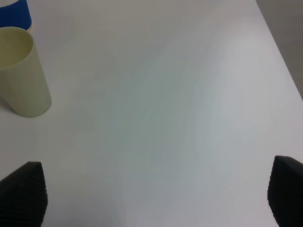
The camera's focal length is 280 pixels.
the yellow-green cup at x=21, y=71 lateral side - left
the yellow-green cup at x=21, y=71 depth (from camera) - 32.1 centimeters
